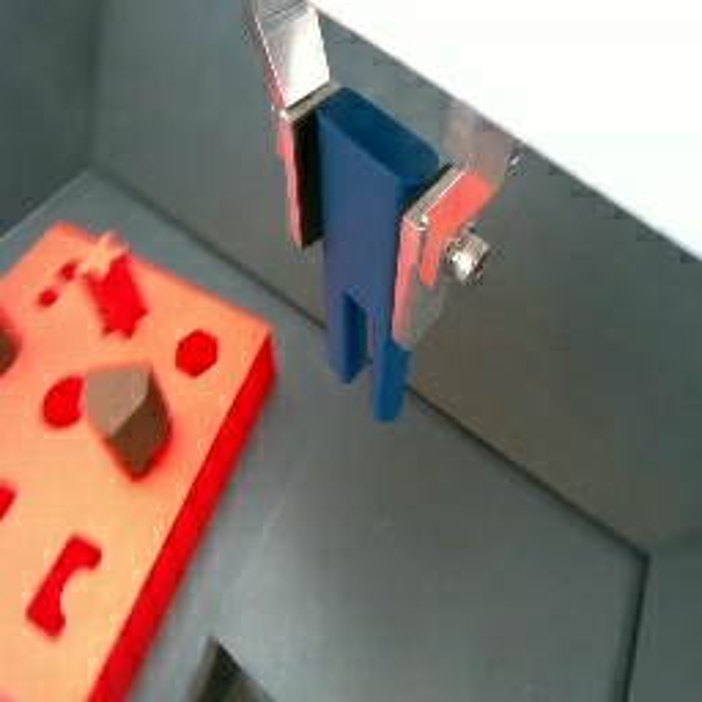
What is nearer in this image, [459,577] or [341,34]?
[459,577]

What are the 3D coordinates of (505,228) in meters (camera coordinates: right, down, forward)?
(0.127, -0.071, 0.332)

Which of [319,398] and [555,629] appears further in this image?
[319,398]

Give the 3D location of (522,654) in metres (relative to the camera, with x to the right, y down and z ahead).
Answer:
(0.123, 0.156, 0.291)

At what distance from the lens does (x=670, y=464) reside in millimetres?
303

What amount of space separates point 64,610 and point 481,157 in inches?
11.33

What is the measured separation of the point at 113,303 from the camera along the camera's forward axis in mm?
316

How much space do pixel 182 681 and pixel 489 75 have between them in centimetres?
31.3

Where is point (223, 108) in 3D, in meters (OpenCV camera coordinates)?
(-0.120, -0.183, 0.427)

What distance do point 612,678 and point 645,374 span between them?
158mm

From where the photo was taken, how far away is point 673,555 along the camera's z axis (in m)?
0.305

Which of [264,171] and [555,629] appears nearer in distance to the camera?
[555,629]

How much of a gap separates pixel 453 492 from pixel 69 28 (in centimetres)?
53.4

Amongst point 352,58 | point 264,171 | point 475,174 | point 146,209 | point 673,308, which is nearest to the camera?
point 475,174

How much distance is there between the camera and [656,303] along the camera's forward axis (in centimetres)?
29.6

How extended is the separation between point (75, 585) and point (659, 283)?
1.342ft

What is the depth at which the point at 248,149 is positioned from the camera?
16.54 inches

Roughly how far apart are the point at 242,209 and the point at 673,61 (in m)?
0.406

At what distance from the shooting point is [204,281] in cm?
43.5

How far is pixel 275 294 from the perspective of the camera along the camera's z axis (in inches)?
16.89

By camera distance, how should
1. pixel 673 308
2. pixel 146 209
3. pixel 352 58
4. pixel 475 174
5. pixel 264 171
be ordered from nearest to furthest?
1. pixel 475 174
2. pixel 673 308
3. pixel 352 58
4. pixel 264 171
5. pixel 146 209

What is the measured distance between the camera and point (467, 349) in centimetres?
35.3

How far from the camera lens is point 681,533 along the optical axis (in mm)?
305
